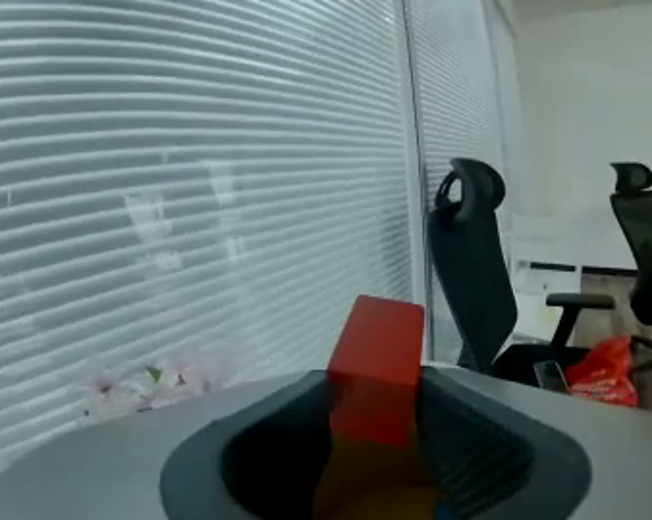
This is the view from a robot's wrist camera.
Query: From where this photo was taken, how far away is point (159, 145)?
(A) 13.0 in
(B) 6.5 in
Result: A
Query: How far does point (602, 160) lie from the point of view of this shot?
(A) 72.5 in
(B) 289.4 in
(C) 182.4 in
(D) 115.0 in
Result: A
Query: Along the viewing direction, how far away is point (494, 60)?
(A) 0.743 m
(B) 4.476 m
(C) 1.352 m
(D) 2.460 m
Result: C
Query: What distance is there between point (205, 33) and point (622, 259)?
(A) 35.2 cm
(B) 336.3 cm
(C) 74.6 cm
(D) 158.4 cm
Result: B
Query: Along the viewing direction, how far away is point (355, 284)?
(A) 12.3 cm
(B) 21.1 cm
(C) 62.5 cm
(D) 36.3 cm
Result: C
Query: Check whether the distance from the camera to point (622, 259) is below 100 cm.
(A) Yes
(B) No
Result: B
